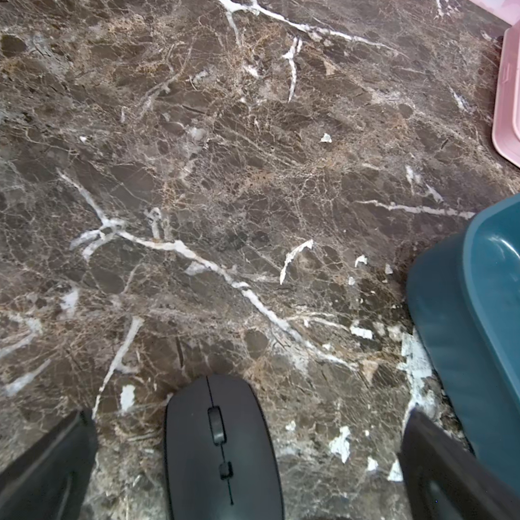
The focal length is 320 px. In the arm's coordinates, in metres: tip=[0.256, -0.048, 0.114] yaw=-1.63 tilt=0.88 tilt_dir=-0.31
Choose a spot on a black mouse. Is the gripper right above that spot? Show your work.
Black mouse: pixel (224, 456)
Spot straight below the gripper: (200, 406)
Error right in the picture ≈ 0.012 m
Error up in the picture ≈ -0.021 m
Picture right, in the arm's axes = (cos(yaw), sin(yaw)) = (cos(-1.63), sin(-1.63)) = (-0.059, -0.998)
Picture up, in the arm's axes = (-sin(yaw), cos(yaw)) = (0.998, -0.059)
Move = error right × picture right + error up × picture up = 0.012 × (-0.059, -0.998) + (-0.021) × (0.998, -0.059) = (-0.022, -0.011) m
New position = tip + move = (0.256, -0.048) + (-0.022, -0.011) = (0.234, -0.059) m
Distance to move = √((-0.022)² + (-0.011)²) = 0.025 m
Lined up (within 0.02 m)? 0.025 ≥ 0.02, so no
